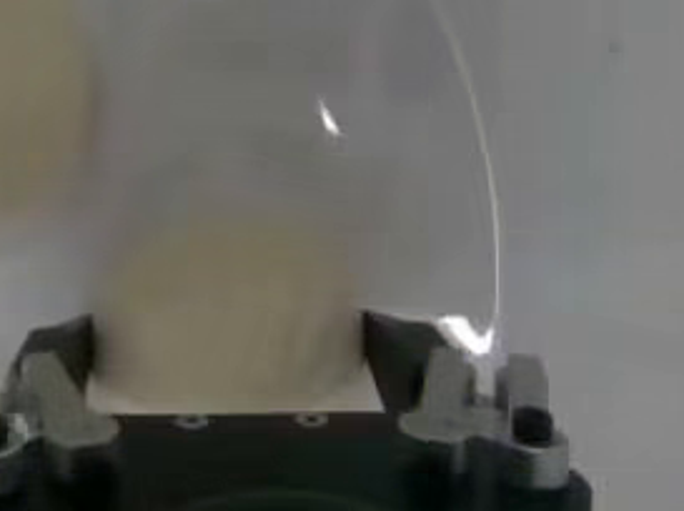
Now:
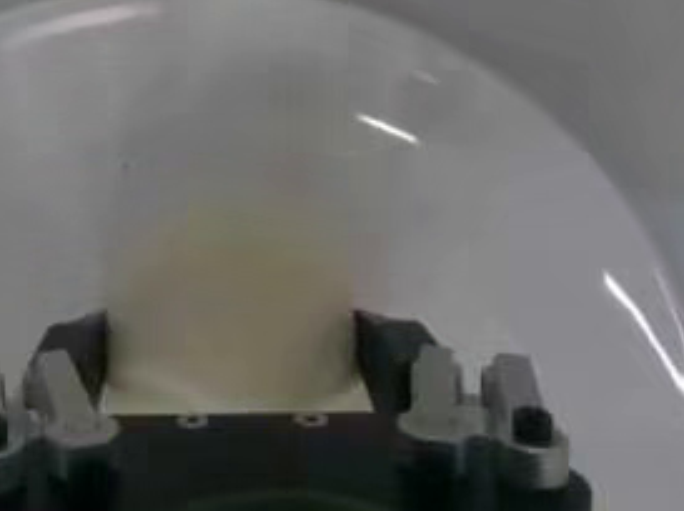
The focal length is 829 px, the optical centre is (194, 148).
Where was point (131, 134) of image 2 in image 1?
out of view
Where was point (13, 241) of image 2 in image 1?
out of view
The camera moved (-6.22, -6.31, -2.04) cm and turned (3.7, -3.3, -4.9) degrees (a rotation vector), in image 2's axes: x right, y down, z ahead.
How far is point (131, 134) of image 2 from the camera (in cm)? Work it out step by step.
Same point in image 1: out of view, so can't triangulate
Depth by eye: about 22.3 cm
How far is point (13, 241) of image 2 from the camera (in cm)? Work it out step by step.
Same point in image 1: out of view, so can't triangulate
Depth by eye: about 22.5 cm
